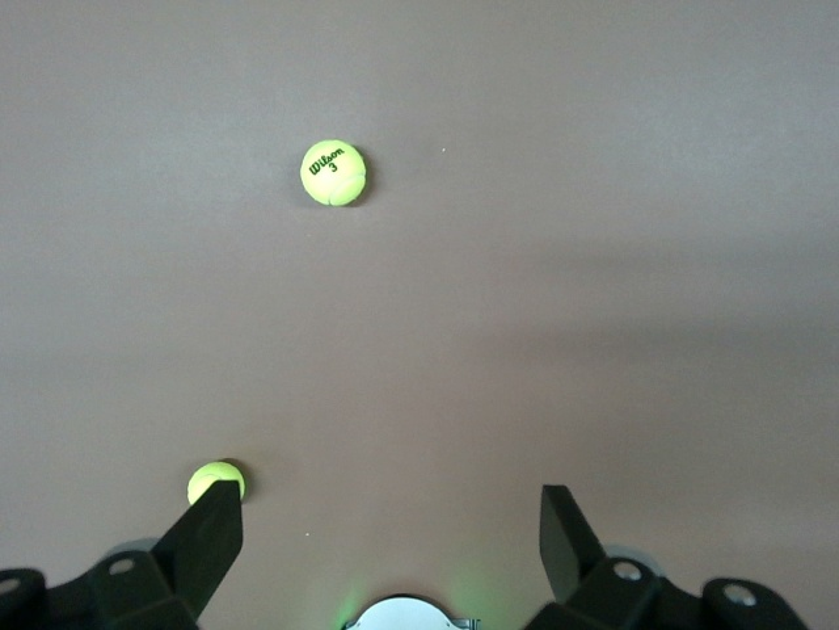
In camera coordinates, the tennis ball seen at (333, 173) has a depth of 20.5in.
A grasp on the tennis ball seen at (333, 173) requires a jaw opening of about 2.6in.
